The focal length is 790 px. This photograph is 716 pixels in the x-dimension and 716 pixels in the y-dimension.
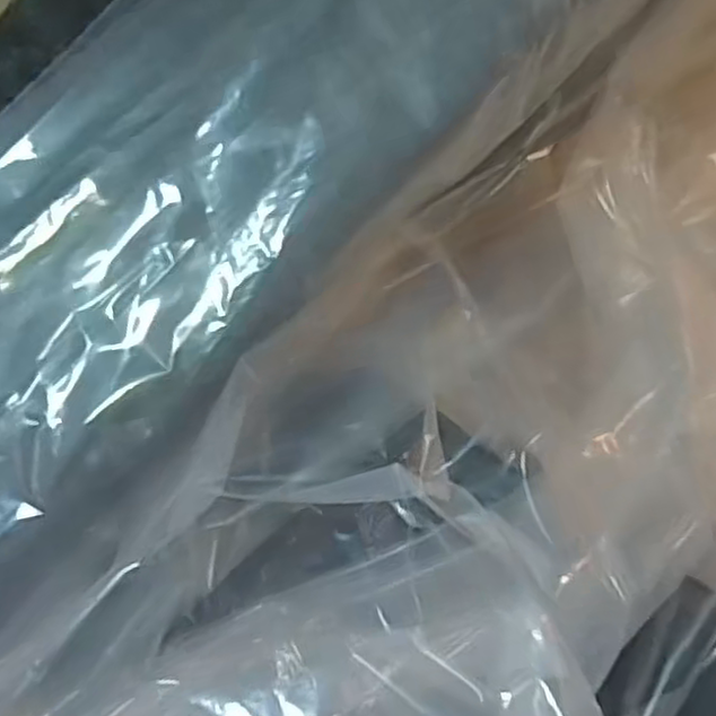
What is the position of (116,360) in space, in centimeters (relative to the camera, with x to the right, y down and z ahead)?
(-9.8, 0.1, 31.2)

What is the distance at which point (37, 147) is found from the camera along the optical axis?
33.9cm

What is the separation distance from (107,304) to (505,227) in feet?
0.820

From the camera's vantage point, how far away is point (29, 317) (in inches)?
12.52

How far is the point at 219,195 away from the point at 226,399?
8.5 cm

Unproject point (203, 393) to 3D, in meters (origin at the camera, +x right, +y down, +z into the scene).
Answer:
(-0.063, 0.015, 0.319)

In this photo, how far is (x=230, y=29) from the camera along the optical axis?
1.166ft

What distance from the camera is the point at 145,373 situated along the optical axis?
313 millimetres

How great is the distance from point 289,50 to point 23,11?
12.9 cm

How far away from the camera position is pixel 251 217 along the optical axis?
0.325 meters

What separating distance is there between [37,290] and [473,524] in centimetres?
20.0

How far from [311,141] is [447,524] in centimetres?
16.7

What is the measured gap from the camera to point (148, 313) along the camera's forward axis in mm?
317

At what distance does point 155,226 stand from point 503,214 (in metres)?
0.226

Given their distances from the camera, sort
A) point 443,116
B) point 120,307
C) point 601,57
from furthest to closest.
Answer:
point 601,57, point 443,116, point 120,307

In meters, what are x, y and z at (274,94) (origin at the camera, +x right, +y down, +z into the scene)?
(-0.037, -0.114, 0.342)

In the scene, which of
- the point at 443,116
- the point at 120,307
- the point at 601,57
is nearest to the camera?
the point at 120,307

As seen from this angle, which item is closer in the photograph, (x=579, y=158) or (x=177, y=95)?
(x=177, y=95)

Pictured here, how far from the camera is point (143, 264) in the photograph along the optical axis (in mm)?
323

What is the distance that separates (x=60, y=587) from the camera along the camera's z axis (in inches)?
12.80

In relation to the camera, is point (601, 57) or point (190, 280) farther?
point (601, 57)

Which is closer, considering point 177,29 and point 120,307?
point 120,307

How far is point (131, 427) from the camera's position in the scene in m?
0.315
